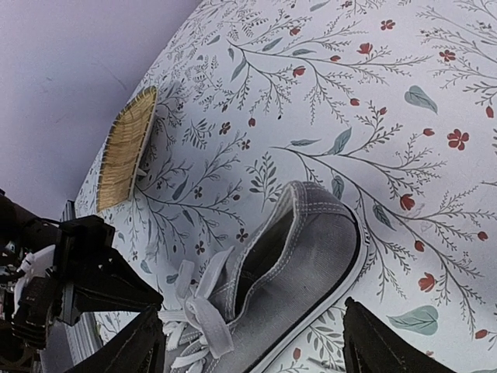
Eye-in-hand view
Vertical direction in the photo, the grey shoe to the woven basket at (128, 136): up.
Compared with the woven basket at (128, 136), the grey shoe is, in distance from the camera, closer.
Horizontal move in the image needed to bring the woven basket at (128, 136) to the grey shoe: right.
